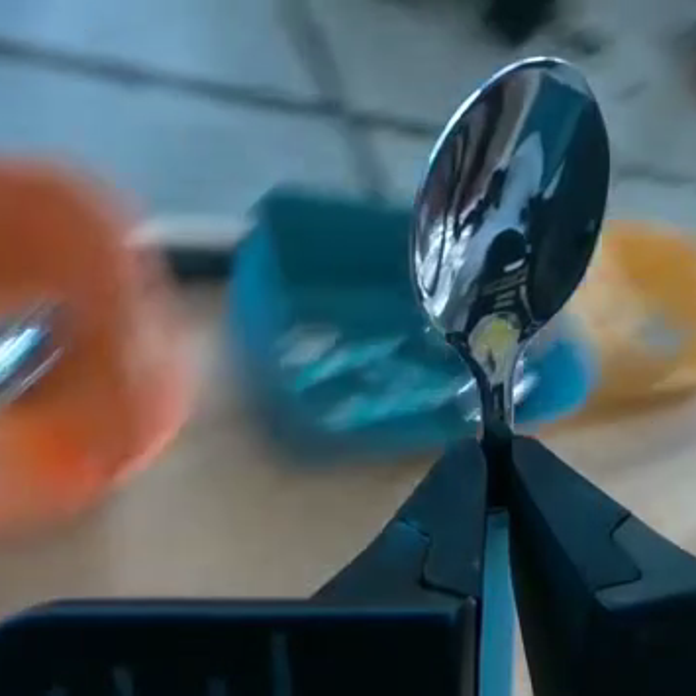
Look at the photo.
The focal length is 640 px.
(1) Please tell me how long the spoon is. Give it in cm.
Solution: 5.1
(2) More than 2cm wide: is that true of the spoon? Write 1 for yes and 0 for no.
Solution: 1
(3) Along the viewing direction, how far away is the spoon (cm)?
Solution: 10.6
